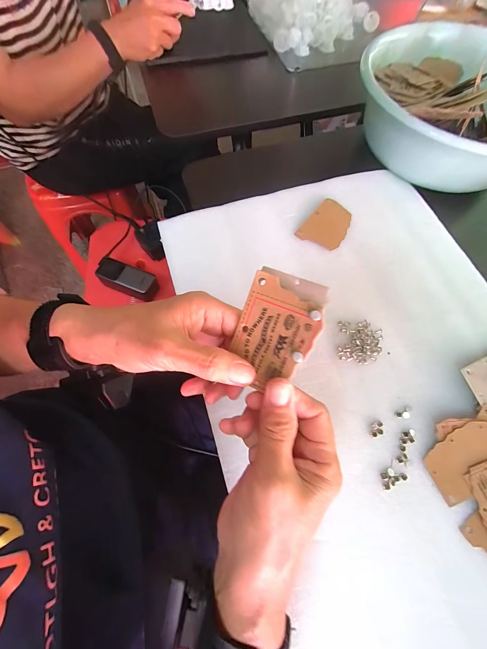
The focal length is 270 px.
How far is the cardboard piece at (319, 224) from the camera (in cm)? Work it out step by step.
Edges: (334, 200), (302, 240)
Actual size ~ 6.8 cm
Apparent size = sqrt((334 - 302)**2 + (240 - 200)**2) = 51 px
Depth = focal length * actual size / apparent size = 270 * 6.8 / 51 = 36.0 cm
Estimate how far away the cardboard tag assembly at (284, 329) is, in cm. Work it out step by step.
Edges: (297, 277), (256, 389)
Actual size ~ 8.4 cm
Apparent size = sqrt((297 - 256)**2 + (389 - 277)**2) = 119 px
Depth = focal length * actual size / apparent size = 270 * 8.4 / 119 = 19.1 cm
